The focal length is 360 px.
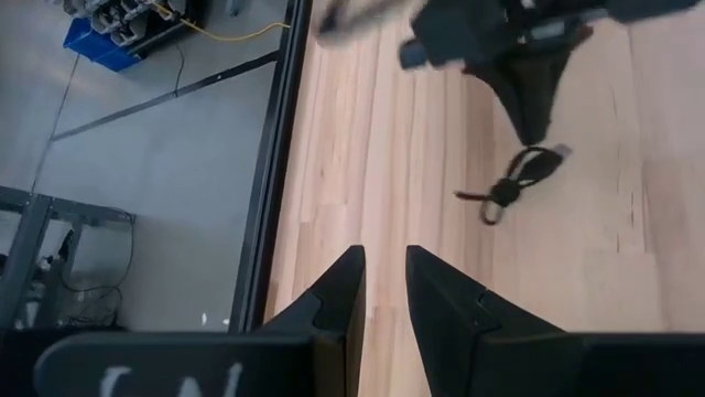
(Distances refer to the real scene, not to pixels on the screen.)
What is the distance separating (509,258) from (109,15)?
11.402ft

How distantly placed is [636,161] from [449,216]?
6.07 inches

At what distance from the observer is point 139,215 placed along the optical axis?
95.94 inches

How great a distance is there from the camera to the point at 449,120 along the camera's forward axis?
14.83 inches

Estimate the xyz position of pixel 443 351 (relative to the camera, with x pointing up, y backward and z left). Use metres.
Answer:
(-0.032, -0.076, -0.019)

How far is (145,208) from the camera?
240.5cm

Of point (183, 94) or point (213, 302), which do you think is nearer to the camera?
point (213, 302)

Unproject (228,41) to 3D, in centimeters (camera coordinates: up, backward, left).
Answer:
(109.1, -241.3, 86.4)

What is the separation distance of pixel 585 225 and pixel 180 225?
7.328 feet

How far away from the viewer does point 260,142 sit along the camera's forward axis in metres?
1.938

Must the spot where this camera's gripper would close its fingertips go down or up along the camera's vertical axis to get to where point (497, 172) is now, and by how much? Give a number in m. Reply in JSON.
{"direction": "up", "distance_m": 0.046}

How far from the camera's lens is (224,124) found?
7.133 ft

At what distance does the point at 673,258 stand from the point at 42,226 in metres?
2.733

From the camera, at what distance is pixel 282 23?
2.133 m

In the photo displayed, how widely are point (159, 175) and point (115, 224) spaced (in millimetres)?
553

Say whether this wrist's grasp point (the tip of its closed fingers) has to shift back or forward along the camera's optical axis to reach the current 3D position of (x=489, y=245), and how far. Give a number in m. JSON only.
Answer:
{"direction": "forward", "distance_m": 0.211}

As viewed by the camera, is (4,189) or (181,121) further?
(181,121)

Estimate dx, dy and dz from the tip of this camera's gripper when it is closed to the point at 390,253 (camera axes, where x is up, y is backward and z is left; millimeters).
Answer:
(-34, -263, -26)

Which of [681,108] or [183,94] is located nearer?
[681,108]

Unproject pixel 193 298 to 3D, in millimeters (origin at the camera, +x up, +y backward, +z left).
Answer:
(-514, -1891, 864)

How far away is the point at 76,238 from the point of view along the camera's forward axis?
2497mm

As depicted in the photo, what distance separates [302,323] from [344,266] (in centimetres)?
2.9

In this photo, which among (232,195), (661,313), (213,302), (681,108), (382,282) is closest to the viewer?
(661,313)

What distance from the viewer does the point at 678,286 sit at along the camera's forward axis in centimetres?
24.6

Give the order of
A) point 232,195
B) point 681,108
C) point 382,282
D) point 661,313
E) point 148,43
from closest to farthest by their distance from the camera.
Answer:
point 661,313
point 681,108
point 382,282
point 232,195
point 148,43

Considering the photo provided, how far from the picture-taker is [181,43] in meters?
2.802

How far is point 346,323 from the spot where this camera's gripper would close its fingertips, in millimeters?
49
